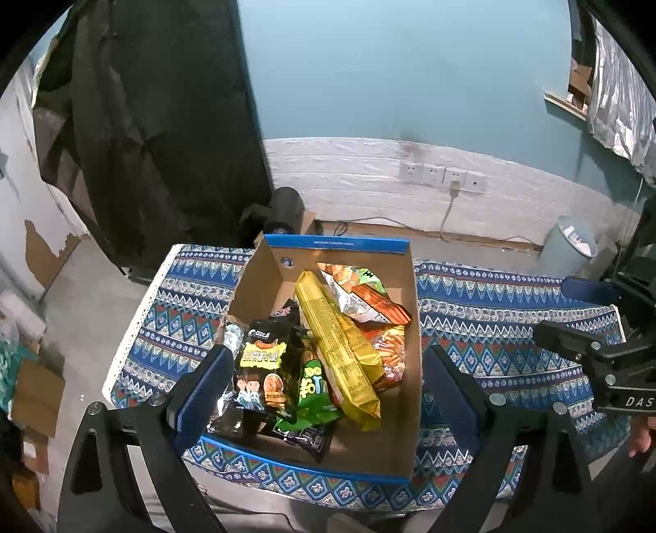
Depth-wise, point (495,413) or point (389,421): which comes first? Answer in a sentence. Pretty sure it's point (495,413).
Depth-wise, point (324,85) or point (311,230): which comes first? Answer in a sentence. Pretty sure it's point (324,85).
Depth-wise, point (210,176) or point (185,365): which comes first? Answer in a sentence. Pretty sure it's point (185,365).
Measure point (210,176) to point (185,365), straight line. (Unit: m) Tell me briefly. About 0.488 m, straight-line.
